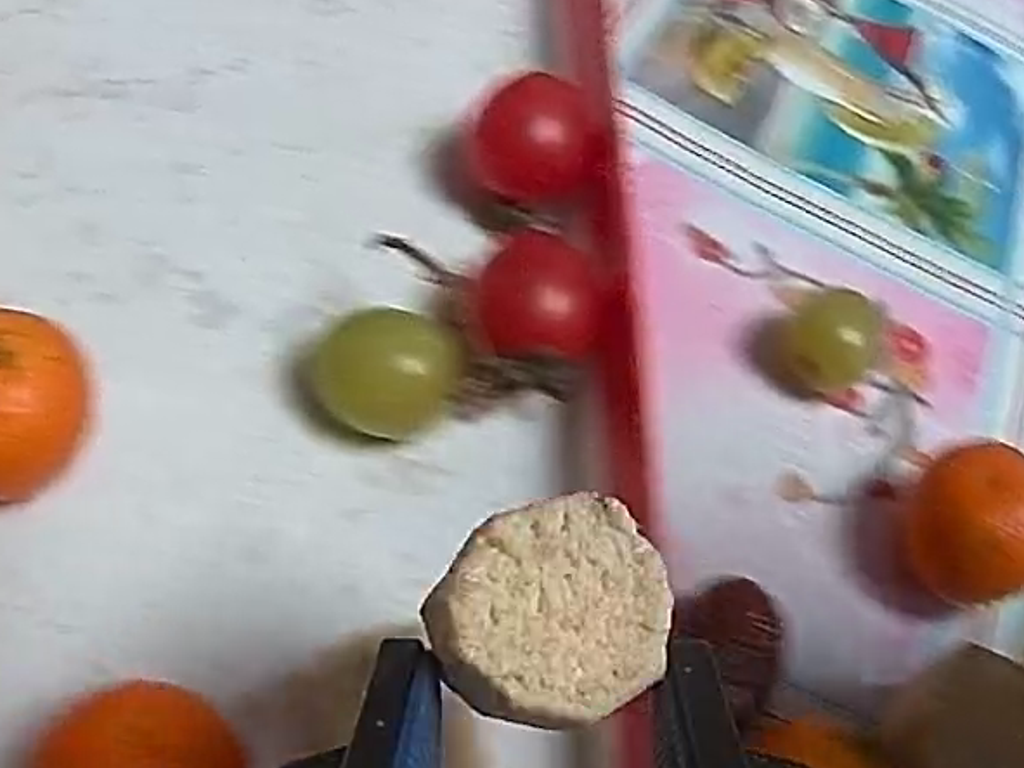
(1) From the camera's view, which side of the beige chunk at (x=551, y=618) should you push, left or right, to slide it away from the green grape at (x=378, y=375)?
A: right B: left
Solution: B: left
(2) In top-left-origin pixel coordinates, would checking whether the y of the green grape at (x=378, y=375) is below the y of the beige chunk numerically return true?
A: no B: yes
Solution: B: yes
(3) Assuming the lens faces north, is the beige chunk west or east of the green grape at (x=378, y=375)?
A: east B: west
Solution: A: east
